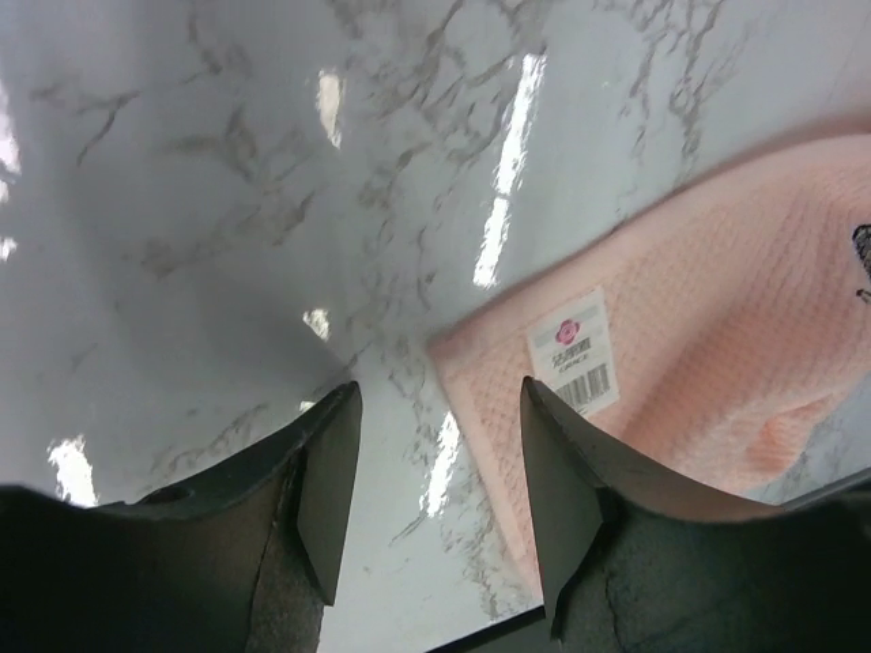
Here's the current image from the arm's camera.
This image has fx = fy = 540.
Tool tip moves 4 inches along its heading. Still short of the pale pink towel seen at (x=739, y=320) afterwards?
No.
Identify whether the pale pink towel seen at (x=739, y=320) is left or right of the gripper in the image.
From what I can see, right.
